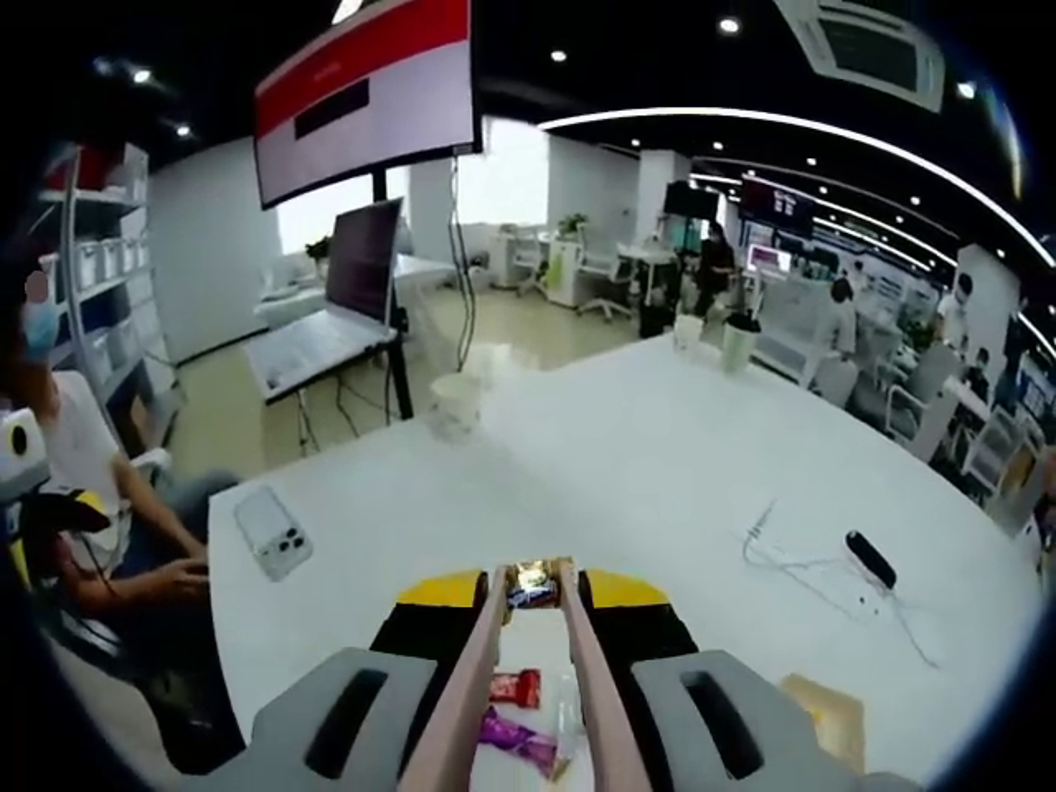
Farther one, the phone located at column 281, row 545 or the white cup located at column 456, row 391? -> white cup
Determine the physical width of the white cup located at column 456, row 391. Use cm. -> 6.6
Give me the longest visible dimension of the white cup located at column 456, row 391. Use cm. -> 9.3
